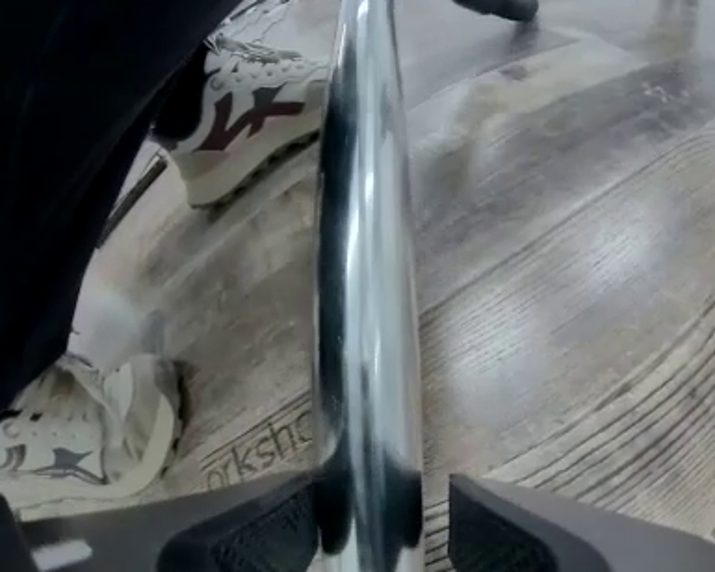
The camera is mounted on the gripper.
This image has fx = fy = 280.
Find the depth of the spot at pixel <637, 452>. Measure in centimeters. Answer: It's about 8.4cm away.
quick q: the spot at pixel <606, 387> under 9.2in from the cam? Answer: Yes.
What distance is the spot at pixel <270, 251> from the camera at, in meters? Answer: I'd estimate 0.258m.
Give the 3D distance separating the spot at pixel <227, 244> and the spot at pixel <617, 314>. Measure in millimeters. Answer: Roughly 339mm in a straight line.
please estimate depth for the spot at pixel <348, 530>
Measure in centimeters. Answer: It's roughly 8.0cm from the lens.
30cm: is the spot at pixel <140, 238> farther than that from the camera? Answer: Yes.
